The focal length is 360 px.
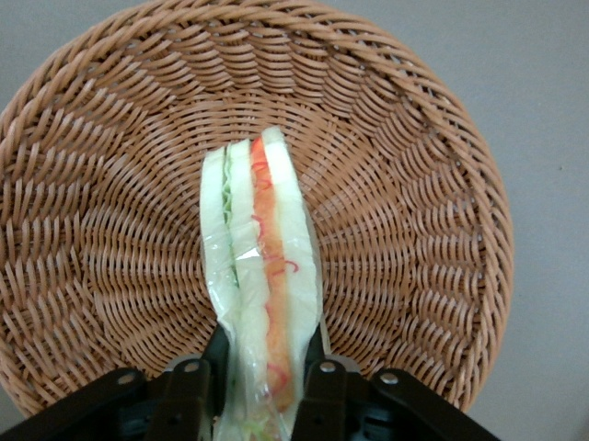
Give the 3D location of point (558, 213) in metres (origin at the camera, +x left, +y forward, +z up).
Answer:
(-0.177, 0.240, 0.008)

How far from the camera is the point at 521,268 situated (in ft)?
0.805

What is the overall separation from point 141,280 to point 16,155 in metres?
0.097

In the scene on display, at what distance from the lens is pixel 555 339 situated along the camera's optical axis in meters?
0.253

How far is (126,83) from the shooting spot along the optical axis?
0.192m

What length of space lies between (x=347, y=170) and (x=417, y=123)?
0.052 m

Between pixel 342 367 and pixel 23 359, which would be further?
pixel 23 359

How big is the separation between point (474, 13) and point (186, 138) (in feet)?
0.642

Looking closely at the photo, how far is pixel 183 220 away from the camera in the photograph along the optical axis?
229mm

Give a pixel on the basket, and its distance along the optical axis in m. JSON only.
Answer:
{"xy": [414, 184], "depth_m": 0.215}

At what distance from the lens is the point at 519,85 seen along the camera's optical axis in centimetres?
22.8

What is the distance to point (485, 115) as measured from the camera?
23.0 cm

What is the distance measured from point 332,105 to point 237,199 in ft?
0.299

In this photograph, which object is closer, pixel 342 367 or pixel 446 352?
pixel 342 367

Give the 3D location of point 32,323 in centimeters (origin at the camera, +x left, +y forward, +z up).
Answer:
(15.7, 21.1, -5.9)

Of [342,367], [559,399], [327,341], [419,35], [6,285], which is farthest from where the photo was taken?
[559,399]

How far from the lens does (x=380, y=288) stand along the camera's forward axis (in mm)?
232

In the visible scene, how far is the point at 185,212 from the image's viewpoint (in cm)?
22.9
